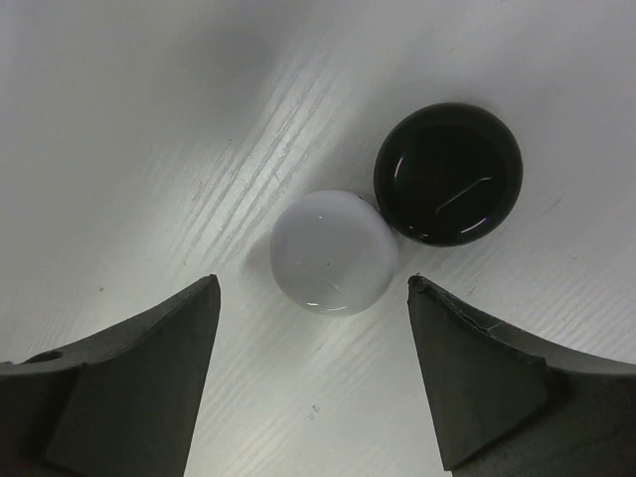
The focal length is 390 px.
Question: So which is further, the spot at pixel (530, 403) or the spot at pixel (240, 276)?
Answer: The spot at pixel (240, 276).

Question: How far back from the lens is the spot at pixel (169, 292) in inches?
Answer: 6.9 inches.

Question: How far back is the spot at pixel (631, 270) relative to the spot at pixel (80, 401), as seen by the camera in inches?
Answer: 3.2 inches.

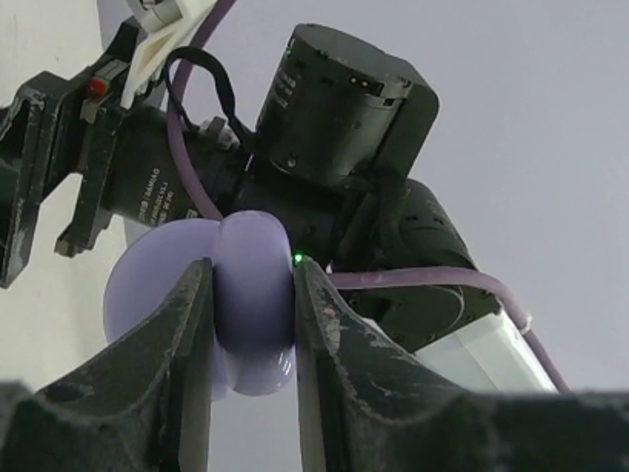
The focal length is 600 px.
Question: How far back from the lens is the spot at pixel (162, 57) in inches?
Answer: 9.7 inches.

